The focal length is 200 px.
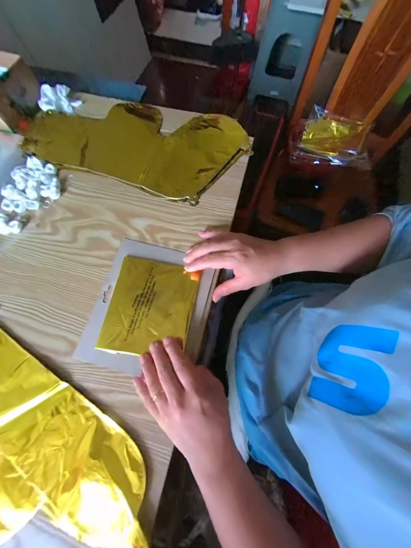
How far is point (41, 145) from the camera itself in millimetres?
422

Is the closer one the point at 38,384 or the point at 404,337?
the point at 404,337

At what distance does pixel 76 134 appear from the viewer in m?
0.433

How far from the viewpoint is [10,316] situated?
313 mm

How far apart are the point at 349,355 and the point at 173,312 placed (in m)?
0.214

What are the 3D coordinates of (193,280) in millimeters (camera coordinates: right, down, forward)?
(-19, 10, 320)

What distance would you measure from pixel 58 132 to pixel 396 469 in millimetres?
678

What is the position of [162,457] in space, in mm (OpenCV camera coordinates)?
(-54, 230, 254)

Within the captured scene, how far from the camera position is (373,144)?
0.770m

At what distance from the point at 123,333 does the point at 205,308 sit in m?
0.124

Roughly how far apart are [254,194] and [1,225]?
788 mm

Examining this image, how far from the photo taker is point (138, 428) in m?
0.263

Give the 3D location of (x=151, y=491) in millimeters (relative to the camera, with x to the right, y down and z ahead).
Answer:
(-65, 258, 241)

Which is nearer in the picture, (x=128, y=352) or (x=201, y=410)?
(x=201, y=410)

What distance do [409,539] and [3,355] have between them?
0.448 m

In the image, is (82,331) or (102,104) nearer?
(82,331)

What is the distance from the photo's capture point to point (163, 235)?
0.346 metres

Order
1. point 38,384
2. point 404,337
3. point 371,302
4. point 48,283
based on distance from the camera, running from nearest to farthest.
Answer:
1. point 404,337
2. point 371,302
3. point 38,384
4. point 48,283

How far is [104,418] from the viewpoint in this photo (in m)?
0.267

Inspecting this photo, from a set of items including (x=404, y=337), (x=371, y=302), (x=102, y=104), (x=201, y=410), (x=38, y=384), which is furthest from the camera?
(x=102, y=104)

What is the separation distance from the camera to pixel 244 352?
1.251 ft

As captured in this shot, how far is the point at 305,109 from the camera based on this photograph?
30.35 inches

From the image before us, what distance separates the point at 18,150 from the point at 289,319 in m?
0.620
